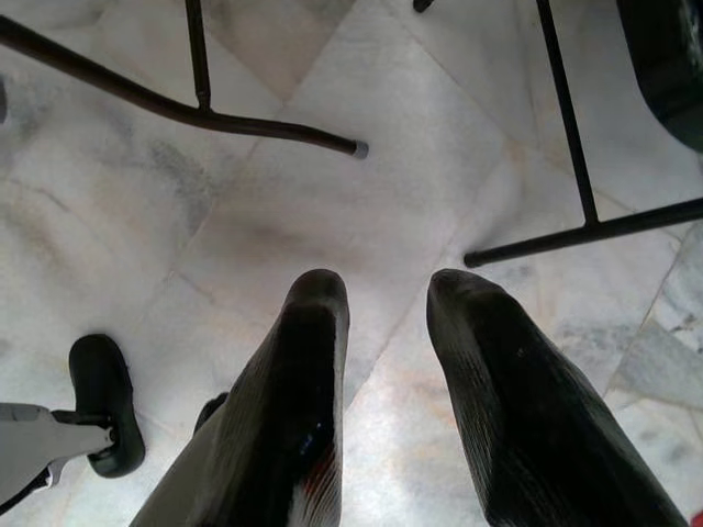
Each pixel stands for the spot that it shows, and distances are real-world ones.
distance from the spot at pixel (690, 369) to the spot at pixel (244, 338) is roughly 693 mm
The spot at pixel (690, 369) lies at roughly 696 mm from the camera.
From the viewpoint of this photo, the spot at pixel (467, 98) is 700 mm away.
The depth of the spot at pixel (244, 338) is 648 mm.
